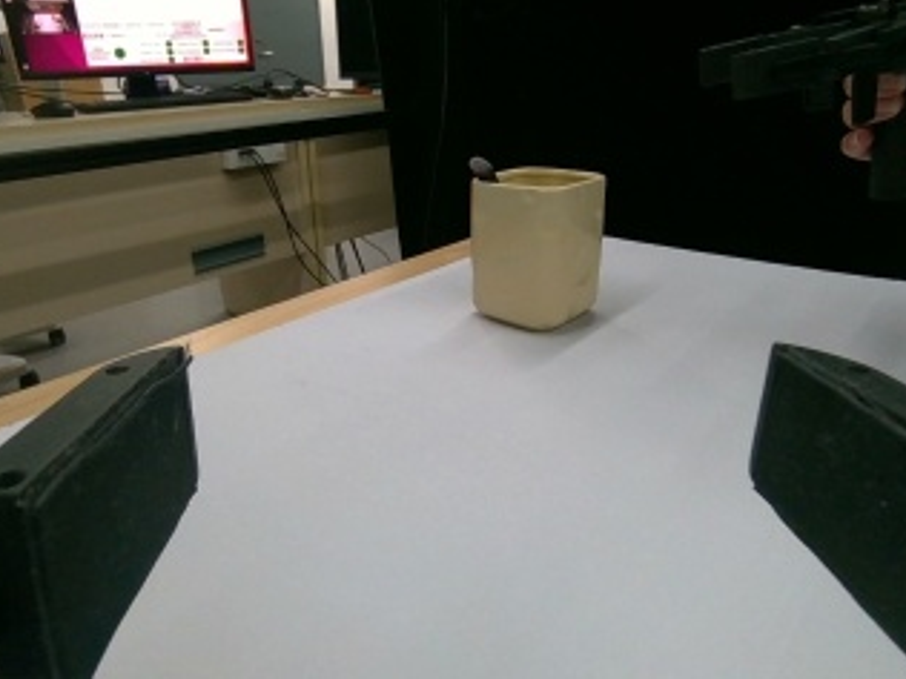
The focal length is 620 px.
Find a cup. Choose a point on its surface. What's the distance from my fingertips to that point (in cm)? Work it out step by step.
Where the fingertips would meet: at (458, 376), depth ≈ 11.4 cm
Cup: at (537, 247), depth ≈ 44.1 cm
Forward = object depth − fingertip depth = 44.1 − 11.4 = 32.7 cm
Right of the fingertips ≈ 8.4 cm
Down from the fingertips ≈ -7.0 cm
Straight-line distance = √(forward² + right² + down²) = √(32.7² + 8.4² + (-7.0)²) = 34.5 cm
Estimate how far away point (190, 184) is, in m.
1.478
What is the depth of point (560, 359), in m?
0.430
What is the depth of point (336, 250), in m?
1.892
